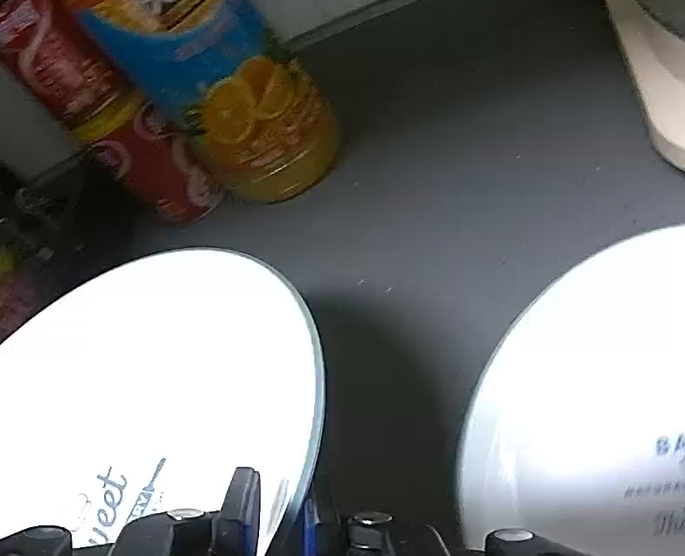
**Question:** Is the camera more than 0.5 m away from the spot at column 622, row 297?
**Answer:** no

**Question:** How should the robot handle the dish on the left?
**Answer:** Grip it gently by the rim and keep it level, so that it doesn't slip or chip.

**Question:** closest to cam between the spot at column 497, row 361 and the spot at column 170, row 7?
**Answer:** the spot at column 497, row 361

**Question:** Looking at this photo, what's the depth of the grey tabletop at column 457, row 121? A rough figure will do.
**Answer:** approx. 0.36 m

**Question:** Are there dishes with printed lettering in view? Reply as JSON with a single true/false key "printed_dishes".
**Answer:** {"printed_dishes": true}

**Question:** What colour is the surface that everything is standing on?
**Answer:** Dark grey

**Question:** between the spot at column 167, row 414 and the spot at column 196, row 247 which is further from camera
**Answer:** the spot at column 196, row 247

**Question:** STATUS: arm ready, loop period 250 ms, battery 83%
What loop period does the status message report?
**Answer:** The status message reports a loop period of 250 ms.

